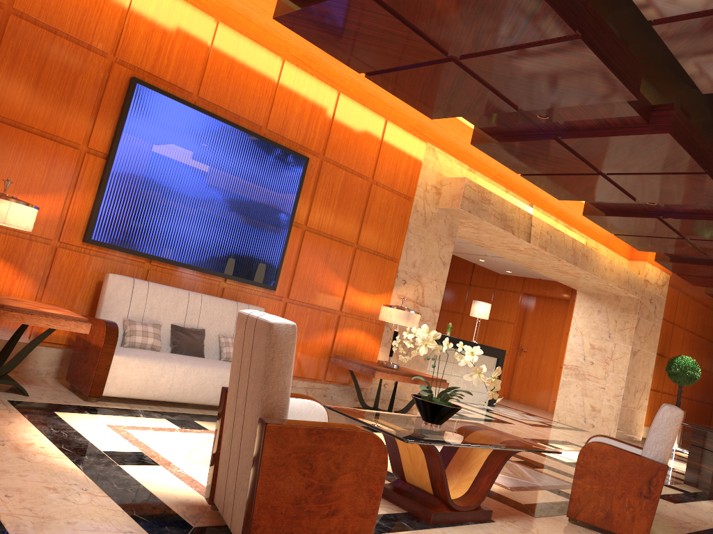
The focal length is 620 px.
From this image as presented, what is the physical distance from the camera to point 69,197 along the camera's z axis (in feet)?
16.4

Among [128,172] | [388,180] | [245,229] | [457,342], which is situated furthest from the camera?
[457,342]

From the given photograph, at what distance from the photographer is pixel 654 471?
416 cm

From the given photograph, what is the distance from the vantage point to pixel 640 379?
12.4 m

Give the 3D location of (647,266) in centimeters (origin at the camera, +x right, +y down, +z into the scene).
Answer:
(580, 48, 1228)

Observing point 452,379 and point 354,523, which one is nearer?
point 354,523

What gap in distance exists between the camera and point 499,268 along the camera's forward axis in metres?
14.1

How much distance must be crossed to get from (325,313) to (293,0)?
3408 mm

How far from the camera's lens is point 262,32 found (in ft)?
20.1

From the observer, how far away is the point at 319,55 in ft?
21.8

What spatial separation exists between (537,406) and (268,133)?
36.8 ft

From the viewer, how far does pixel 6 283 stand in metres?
4.71

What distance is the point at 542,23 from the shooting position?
422cm

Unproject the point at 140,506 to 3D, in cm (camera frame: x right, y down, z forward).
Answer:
(-96, 118, 276)

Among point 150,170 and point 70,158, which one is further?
point 150,170

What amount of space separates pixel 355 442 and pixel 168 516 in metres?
0.94

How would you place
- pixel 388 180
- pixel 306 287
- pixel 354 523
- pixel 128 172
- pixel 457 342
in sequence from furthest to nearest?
1. pixel 457 342
2. pixel 388 180
3. pixel 306 287
4. pixel 128 172
5. pixel 354 523

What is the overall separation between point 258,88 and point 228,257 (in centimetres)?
171

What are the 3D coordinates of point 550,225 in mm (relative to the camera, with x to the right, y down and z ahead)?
(3009, -260, 9574)

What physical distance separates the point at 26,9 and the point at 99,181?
1.39 meters

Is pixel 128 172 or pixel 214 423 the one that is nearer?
pixel 214 423

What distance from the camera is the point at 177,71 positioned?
553 cm

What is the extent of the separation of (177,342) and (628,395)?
390 inches
